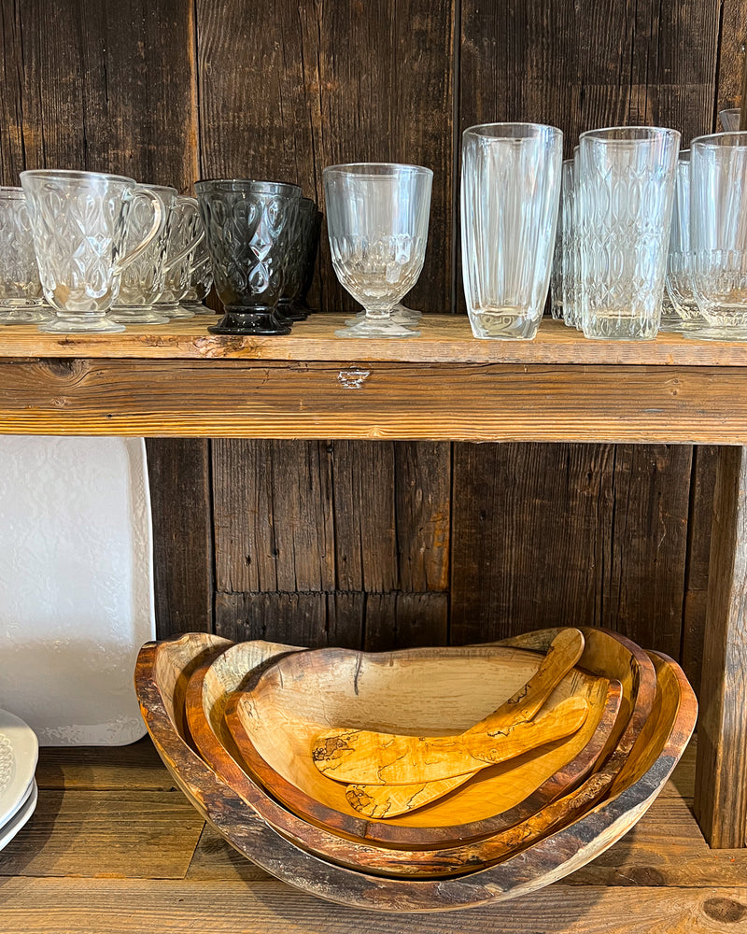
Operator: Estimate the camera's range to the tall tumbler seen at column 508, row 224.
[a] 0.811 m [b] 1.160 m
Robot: [a] 0.811 m
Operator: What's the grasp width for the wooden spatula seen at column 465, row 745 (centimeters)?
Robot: 3.0 cm
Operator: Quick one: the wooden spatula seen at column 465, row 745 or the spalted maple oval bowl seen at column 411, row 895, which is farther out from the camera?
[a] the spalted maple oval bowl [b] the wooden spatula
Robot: [b] the wooden spatula
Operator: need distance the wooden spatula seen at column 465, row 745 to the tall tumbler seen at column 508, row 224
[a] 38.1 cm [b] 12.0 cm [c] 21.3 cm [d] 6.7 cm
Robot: [a] 38.1 cm
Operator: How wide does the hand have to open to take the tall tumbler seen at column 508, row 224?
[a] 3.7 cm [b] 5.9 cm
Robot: [b] 5.9 cm
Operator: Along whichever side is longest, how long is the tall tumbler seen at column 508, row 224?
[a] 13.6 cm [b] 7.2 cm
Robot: [a] 13.6 cm
